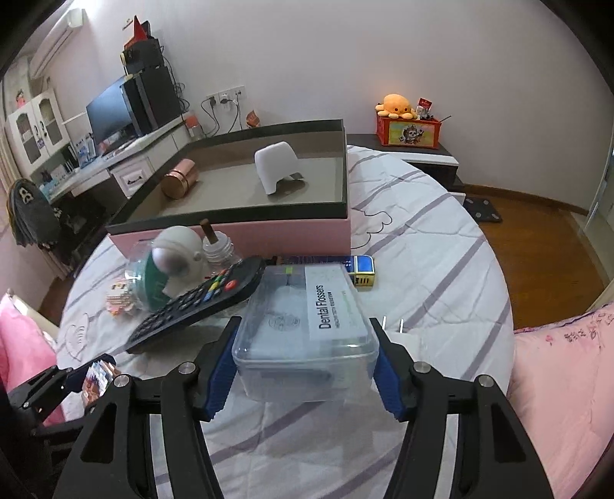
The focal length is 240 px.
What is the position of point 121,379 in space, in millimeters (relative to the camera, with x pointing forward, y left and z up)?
(60, 67, -43)

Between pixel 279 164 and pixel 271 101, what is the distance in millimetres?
1202

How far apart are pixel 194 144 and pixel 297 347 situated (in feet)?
1.371

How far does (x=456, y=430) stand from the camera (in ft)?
0.314

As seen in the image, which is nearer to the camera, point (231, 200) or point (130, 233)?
point (130, 233)

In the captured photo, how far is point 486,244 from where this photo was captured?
192 mm

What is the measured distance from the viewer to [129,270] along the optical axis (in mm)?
180

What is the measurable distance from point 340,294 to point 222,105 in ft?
4.883

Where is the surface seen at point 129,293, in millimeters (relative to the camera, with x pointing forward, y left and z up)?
(187, 171, -30)

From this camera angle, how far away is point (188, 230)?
0.569ft

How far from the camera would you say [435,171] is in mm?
985

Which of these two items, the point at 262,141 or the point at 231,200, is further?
the point at 262,141

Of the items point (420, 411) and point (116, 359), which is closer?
point (420, 411)

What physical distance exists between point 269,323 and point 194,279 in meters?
0.106

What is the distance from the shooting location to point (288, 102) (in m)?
1.132

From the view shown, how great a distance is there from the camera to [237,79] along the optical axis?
3.345 feet

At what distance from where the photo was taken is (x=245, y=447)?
0.366 ft
